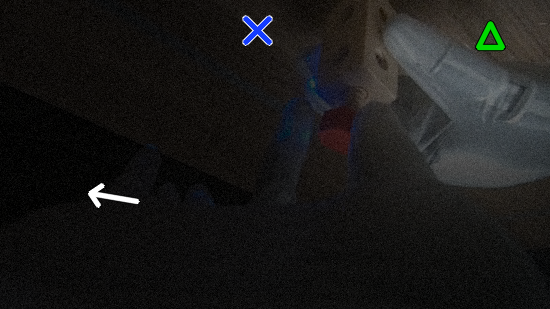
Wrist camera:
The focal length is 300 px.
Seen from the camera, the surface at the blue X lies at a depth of 32.9 cm.
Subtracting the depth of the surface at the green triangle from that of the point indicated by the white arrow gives 14.4 cm.
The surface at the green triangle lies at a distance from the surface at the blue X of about 22.1 cm.
